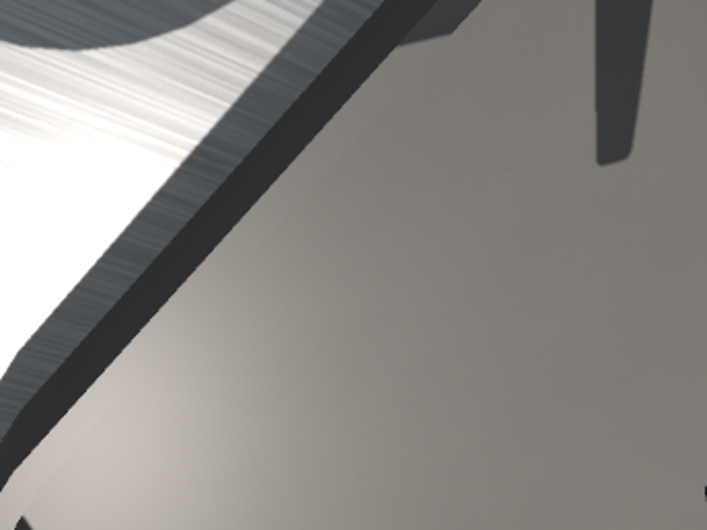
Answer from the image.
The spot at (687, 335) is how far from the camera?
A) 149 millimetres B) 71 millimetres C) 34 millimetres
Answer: A
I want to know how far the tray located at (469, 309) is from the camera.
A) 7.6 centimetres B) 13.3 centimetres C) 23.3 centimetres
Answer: B
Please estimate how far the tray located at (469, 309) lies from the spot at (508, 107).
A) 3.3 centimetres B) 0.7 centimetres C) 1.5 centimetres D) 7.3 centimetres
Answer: A
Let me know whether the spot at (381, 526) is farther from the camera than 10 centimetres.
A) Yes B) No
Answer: A
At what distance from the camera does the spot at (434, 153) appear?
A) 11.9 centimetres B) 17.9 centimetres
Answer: A
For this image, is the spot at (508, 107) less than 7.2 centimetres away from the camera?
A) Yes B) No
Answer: B
